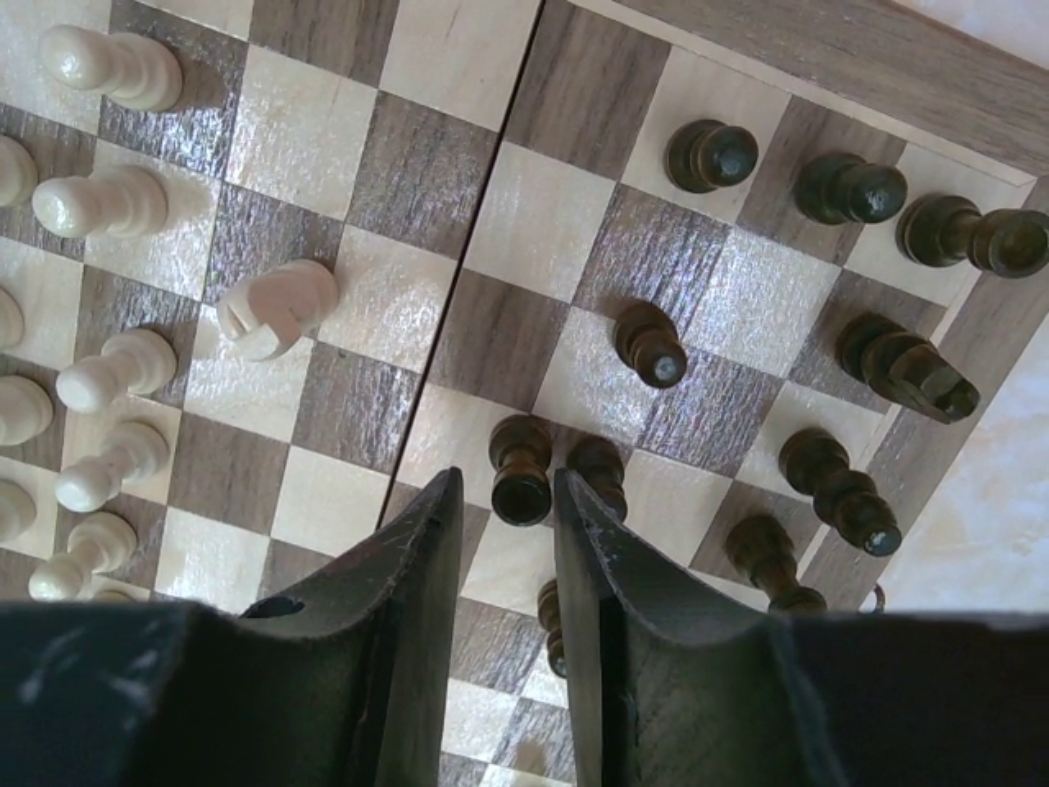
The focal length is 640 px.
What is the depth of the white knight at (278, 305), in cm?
12.6
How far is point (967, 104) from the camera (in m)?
0.143
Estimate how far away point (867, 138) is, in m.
0.146
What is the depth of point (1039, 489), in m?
0.205
